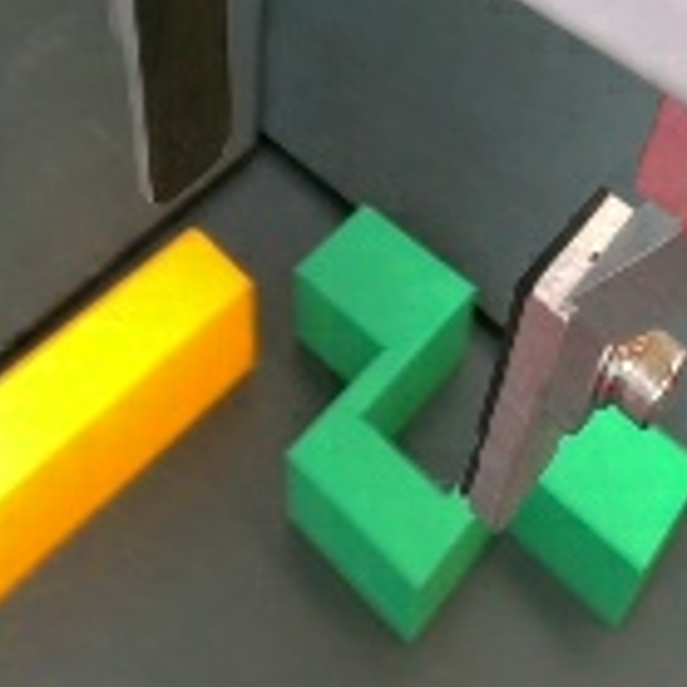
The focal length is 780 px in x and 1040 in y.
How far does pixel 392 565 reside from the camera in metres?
0.257

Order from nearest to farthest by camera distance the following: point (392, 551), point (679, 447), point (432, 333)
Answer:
1. point (392, 551)
2. point (679, 447)
3. point (432, 333)

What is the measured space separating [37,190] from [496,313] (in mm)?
209

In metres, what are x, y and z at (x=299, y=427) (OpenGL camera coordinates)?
(-0.019, -0.027, -0.322)

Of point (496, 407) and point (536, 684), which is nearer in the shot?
point (496, 407)

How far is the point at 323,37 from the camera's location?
1.307 feet

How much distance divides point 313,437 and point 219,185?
6.36 inches

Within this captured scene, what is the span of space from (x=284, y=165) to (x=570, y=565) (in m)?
0.218

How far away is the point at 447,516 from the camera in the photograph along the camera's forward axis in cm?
26.6

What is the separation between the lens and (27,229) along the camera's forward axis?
340mm

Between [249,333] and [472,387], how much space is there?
0.096 m

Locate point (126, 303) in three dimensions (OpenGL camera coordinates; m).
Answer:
(-0.087, 0.012, -0.305)

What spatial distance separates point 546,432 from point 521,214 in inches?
8.97

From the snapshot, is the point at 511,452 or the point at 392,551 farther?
the point at 392,551

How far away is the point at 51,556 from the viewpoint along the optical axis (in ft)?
0.932

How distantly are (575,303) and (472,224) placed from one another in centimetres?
25.0

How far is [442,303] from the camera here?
0.321 metres

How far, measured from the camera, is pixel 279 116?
41.8 centimetres

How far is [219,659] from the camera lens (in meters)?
0.265

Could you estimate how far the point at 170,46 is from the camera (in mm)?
160

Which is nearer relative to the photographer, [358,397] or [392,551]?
[392,551]

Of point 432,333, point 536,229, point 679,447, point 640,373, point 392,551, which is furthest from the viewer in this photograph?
point 536,229

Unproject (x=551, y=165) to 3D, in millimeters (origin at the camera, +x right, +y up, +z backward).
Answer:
(87, 55, -342)
